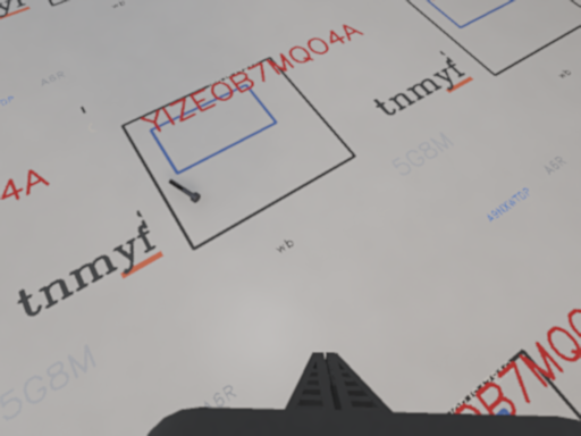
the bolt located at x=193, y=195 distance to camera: 25.0cm
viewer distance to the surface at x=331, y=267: 23.8cm
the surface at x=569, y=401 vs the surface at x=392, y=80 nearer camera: The surface at x=569, y=401
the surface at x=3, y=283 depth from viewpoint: 23.0cm
